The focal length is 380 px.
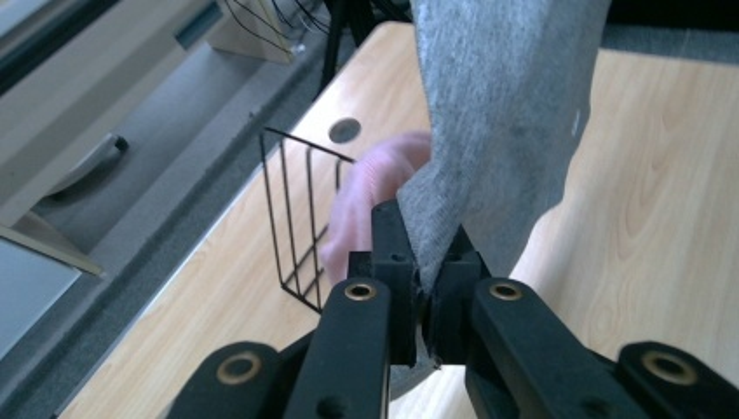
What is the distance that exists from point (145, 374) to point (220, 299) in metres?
0.115

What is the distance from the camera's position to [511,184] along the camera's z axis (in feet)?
0.476

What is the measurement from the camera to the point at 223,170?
1447mm

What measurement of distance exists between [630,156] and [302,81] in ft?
4.626

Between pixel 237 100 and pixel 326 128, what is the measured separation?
4.121 feet

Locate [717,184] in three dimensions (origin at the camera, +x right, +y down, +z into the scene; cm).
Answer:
(35.3, -2.6, 38.2)

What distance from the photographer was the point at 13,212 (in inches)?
42.85

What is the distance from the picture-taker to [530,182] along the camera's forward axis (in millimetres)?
161

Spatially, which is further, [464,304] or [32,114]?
[32,114]

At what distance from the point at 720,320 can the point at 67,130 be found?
4.893 feet

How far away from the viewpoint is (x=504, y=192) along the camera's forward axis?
0.145 m

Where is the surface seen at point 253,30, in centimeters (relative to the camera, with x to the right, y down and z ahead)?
(-50.3, -77.0, 162.0)

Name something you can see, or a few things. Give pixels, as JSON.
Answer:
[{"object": "grey cloth", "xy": [504, 123]}]

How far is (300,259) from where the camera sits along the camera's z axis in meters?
0.458

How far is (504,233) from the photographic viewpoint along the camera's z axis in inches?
6.55

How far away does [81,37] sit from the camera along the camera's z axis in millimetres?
1072

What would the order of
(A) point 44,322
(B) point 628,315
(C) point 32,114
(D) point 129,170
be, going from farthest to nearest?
(D) point 129,170
(A) point 44,322
(C) point 32,114
(B) point 628,315

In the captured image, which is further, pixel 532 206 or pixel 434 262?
pixel 532 206
